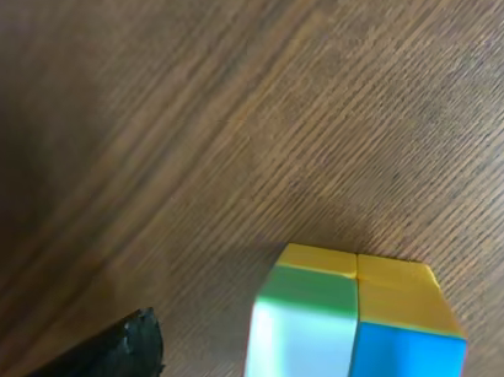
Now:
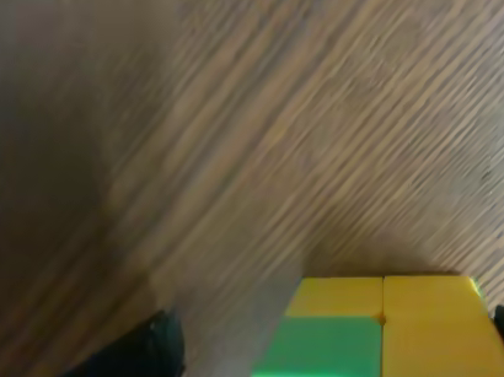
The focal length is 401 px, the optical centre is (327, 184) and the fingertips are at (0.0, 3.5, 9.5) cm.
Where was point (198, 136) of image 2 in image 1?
[157, 140]
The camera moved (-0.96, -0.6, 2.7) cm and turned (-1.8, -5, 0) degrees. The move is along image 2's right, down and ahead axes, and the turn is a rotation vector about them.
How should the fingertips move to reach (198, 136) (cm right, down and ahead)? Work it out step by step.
In image 1: (157, 140)
Lens distortion: small
Without the rotation = (157, 140) rotated by (1.8, 5, 0) degrees = (196, 129)
Shift in y = 129 - 136 = -7 px, too small to triangulate
Estimated depth ≈ 11.8 cm
Right of the camera = (x - centre x) × depth / focal length = (198 - 327) × 11.8 / 401 = -3.8 cm
Down from the camera = (y - centre y) × depth / focal length = (136 - 184) × 11.8 / 401 = -1.4 cm
Offset = (right, down, depth) - fingertips = (-3.8, -1.4, 11.8) - (0.0, 3.5, 9.5) = (-3.8, -4.9, 2.3) cm
Is that point where the fingertips would close? no
